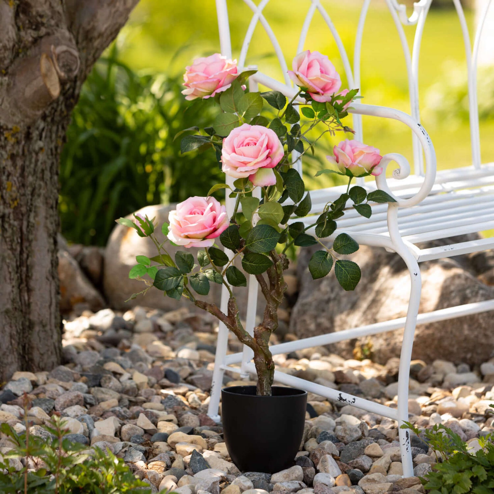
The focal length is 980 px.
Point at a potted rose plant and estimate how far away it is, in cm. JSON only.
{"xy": [259, 222], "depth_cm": 177.6}
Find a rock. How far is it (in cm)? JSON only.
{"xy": [75, 285], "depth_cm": 287.9}
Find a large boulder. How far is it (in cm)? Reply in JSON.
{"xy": [145, 247], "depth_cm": 283.8}
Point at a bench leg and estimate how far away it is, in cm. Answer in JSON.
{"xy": [405, 363], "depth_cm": 181.6}
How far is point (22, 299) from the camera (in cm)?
221.3
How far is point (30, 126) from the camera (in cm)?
216.6
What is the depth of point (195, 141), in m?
1.82
